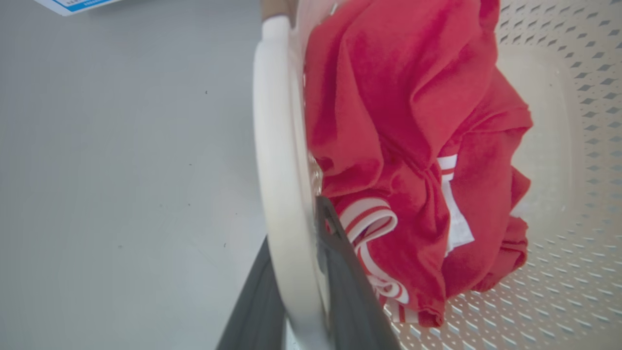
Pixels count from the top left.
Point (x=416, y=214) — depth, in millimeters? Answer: 126
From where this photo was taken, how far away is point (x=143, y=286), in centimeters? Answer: 24.2
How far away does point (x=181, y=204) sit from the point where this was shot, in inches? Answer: 9.5
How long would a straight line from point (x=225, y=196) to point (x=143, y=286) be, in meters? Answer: 0.127
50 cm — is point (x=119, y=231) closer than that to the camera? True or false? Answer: true
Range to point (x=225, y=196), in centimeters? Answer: 24.2
